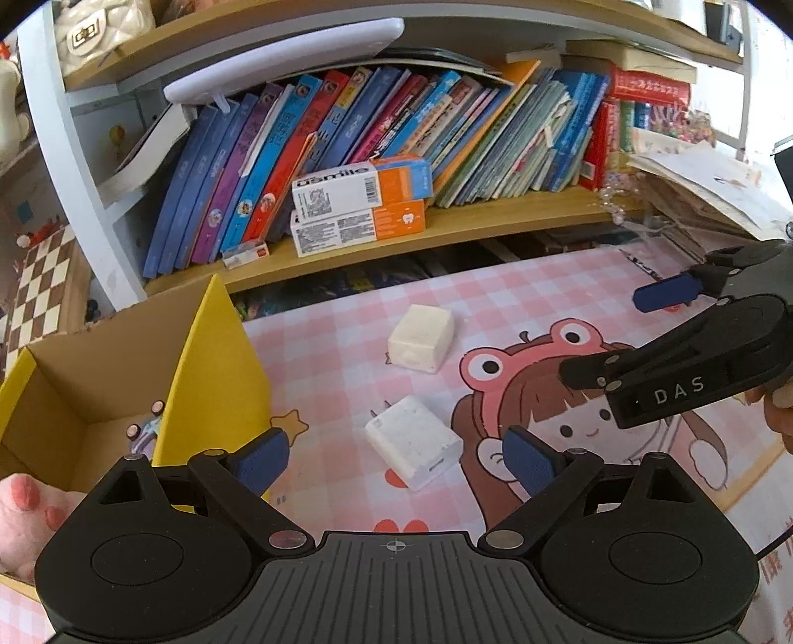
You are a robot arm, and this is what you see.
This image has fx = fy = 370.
> Say the depth of the cream block. Measure in centimeters.
Close to 29cm.
> What's the z-distance of the yellow cardboard box from the camera? Measure in centimeters.
Depth: 20cm.
> Teleop here, how wide is the white charger plug so I can set the jaws? Measure in centimeters.
Maybe 4cm.
